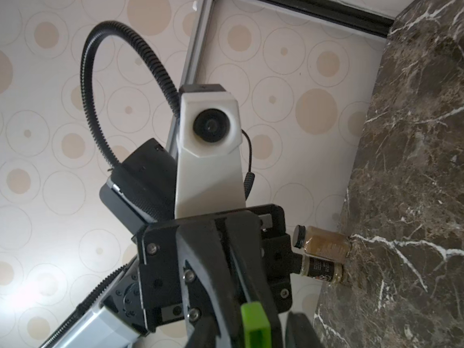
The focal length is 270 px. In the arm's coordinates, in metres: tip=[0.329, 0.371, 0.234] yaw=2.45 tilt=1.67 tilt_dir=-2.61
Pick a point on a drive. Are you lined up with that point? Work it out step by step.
Drive: at (257, 346)
Spot straight below the gripper: (254, 329)
Offset right in the picture: about -0.005 m
Offset up in the picture: about -0.002 m
Picture right, in the arm's axes = (cos(yaw), sin(yaw)) = (cos(2.45), sin(2.45)) = (-0.770, 0.638)
Picture up, in the arm's axes = (-sin(yaw), cos(yaw)) = (-0.638, -0.770)
Move = offset right * picture right + offset up * picture up = -0.005 * (-0.770, 0.638) + (-0.002) * (-0.638, -0.770) = (0.005, -0.002) m
New position = tip + move = (0.329, 0.371) + (0.005, -0.002) = (0.334, 0.369) m
Length of the move = sqrt(0.005^2 + (-0.002)^2) = 0.005 m
Lined up (within 0.02 m)? 0.005 < 0.02, so yes
